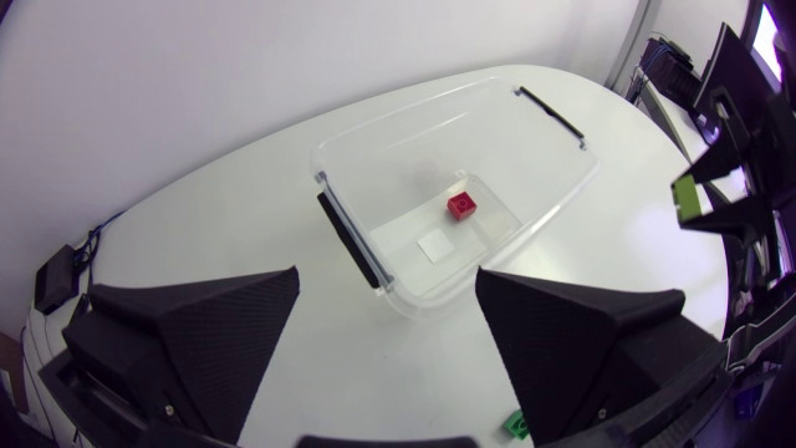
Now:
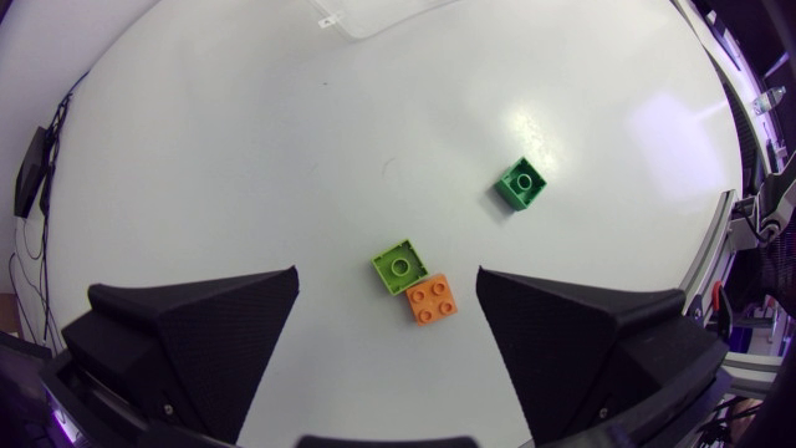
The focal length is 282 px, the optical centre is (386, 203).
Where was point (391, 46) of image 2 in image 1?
[436, 321]
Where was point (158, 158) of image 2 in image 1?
hidden
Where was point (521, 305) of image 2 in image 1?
on the gripper
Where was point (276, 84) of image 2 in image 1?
[344, 348]
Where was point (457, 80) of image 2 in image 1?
[485, 349]
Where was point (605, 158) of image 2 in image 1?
hidden
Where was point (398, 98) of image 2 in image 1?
[442, 370]
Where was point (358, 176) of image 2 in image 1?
[413, 426]
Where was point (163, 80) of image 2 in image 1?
hidden
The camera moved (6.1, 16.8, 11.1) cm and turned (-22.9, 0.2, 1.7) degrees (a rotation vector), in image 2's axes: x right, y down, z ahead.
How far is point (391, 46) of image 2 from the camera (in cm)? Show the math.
Match in image 1: (436, 321)
Lens distortion: too large to triangulate
Depth ~ 25.8 cm
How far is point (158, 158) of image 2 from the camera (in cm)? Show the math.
Match in image 1: hidden, so can't triangulate
Depth ~ 24.5 cm
